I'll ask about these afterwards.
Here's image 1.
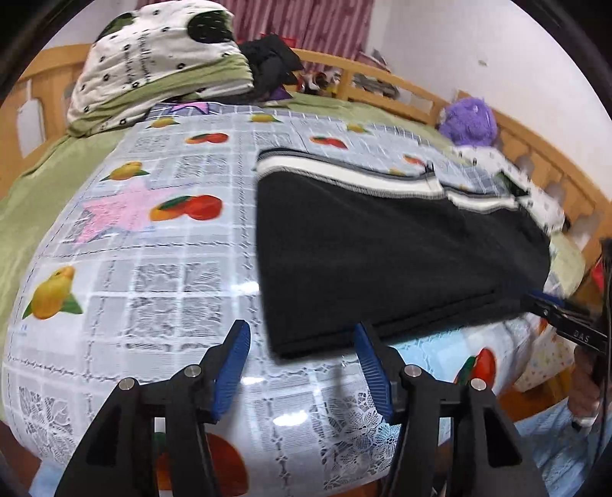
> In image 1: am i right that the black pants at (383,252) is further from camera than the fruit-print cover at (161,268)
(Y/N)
Y.
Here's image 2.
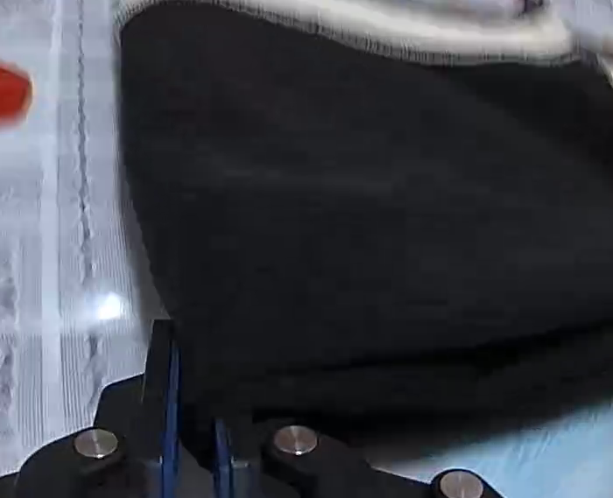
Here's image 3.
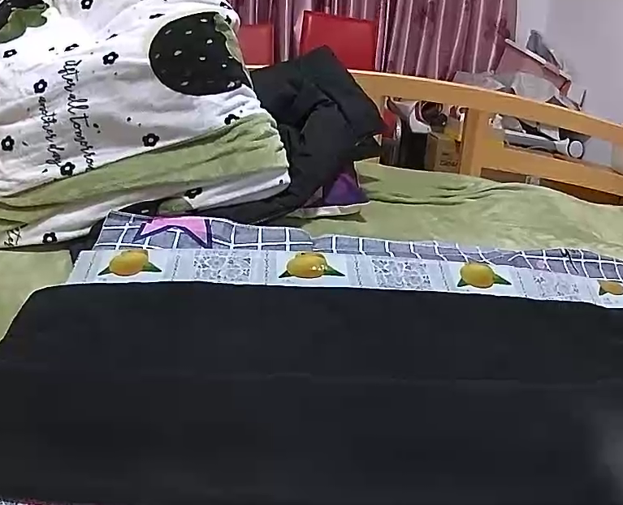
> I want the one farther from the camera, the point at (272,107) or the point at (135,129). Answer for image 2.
The point at (272,107).
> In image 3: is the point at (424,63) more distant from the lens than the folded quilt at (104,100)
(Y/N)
Y.
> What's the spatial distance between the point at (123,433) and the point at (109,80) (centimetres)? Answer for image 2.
About 18.3 cm.
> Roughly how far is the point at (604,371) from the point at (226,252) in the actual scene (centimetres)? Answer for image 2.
About 14.8 cm.
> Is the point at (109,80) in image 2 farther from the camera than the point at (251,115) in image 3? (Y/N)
N.
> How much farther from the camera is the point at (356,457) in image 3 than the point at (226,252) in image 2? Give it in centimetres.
20.6 cm.
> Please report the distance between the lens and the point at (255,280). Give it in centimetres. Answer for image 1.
About 18.1 cm.
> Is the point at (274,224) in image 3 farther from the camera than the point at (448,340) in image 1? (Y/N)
Y.
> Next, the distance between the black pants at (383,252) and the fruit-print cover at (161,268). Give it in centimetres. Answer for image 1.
About 19.1 cm.
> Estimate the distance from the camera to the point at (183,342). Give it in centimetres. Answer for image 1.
About 13.4 cm.
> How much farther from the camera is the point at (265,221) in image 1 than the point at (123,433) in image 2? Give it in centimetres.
11.9 cm.
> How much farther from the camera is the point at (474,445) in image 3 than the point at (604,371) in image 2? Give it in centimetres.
19.6 cm.
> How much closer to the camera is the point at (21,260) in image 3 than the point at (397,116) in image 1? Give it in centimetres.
36.8 cm.
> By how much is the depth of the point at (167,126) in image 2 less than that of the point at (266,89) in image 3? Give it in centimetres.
81.7 cm.
